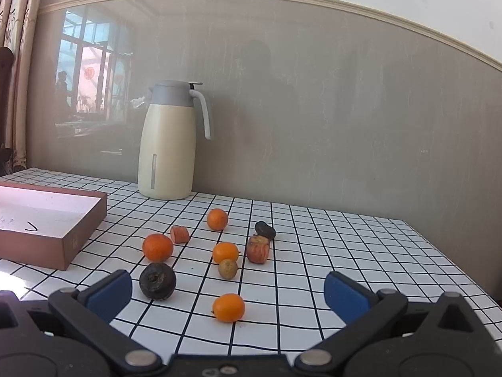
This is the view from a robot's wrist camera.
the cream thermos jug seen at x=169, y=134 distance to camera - 63.5 cm
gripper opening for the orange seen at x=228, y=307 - 3.4 cm
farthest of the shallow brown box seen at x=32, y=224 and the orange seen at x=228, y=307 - The shallow brown box
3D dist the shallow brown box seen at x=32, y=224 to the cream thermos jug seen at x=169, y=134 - 34.7 cm
